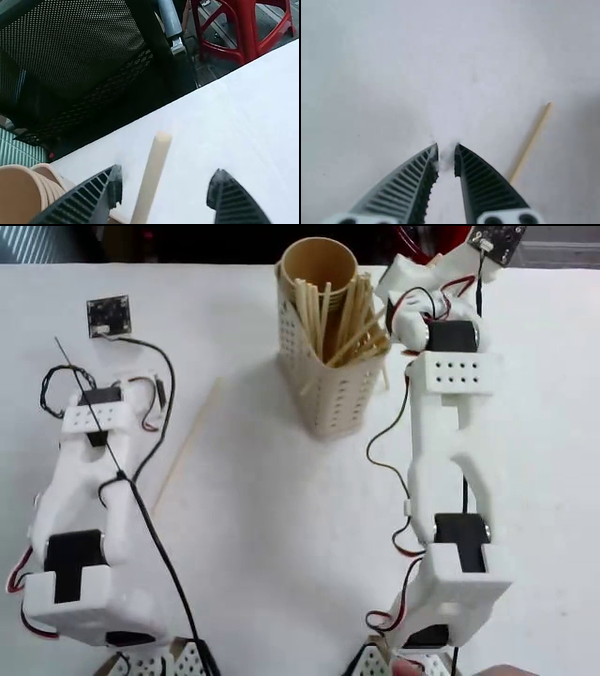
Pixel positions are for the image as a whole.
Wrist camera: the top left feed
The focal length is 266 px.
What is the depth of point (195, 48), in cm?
114.8
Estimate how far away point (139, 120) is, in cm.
37.2
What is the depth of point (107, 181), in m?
0.121
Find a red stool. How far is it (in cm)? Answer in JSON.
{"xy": [239, 17], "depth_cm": 79.5}
